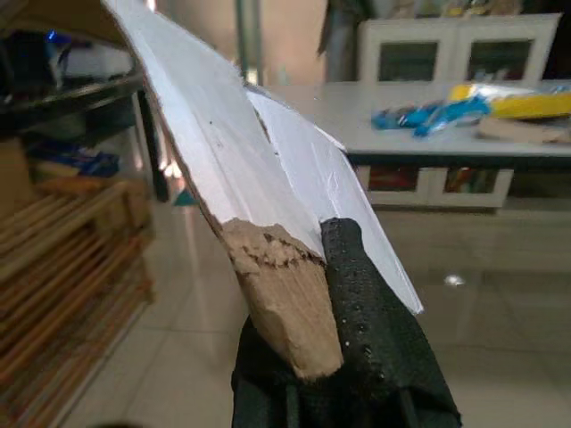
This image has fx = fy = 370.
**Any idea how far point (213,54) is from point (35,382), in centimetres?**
Close to 107.4 cm.

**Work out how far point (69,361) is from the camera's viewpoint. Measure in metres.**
The camera is 0.959 m from point (69,361).

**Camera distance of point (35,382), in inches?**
Point (35,382) sits about 34.7 in away.

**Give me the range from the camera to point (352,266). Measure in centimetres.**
About 7.1 cm.

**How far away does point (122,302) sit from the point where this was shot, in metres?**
Looks like 1.149 m.

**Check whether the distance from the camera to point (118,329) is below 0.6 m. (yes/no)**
No.

